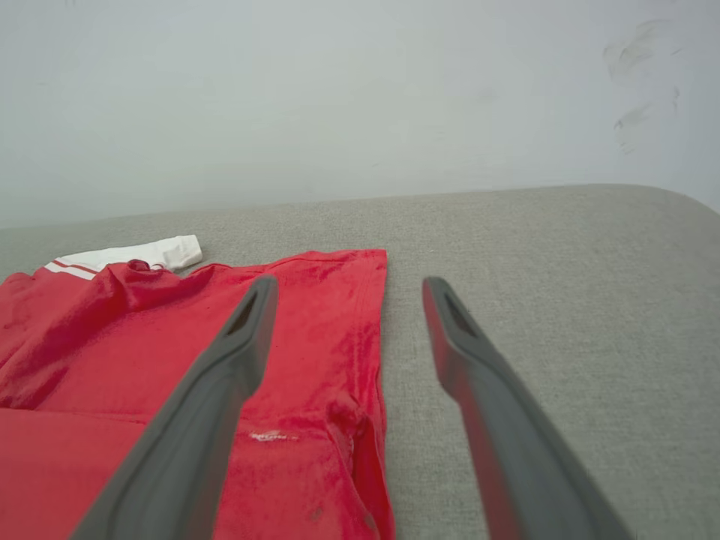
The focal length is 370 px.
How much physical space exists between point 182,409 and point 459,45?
55.2 cm

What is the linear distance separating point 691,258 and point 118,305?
1.540ft

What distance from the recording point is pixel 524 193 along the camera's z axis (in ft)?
1.38

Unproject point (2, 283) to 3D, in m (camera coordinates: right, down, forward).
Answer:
(-0.377, 0.014, 0.359)

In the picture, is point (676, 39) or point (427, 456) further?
point (676, 39)

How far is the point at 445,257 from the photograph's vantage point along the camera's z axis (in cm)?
32.1

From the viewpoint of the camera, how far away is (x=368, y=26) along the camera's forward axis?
471 mm

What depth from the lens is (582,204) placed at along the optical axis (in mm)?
385

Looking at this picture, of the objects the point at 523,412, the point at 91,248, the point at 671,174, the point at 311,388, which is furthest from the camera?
the point at 671,174

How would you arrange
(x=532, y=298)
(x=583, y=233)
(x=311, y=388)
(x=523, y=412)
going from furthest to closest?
(x=583, y=233) → (x=532, y=298) → (x=311, y=388) → (x=523, y=412)

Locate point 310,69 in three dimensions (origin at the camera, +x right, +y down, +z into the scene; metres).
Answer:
(-0.070, -0.281, 0.502)

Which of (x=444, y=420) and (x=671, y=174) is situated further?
(x=671, y=174)

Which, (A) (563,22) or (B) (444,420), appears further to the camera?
(A) (563,22)

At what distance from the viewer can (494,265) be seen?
309mm

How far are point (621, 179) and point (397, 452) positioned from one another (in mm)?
600

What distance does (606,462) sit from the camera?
0.611 feet

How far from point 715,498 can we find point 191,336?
0.32m

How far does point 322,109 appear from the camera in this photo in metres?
0.53

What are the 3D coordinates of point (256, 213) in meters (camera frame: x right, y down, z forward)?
(-0.126, -0.069, 0.438)

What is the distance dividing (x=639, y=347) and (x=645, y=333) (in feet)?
0.05

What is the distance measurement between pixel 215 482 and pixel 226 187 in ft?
2.02

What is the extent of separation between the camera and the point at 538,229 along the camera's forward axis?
0.35 m

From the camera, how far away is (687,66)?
48.2cm
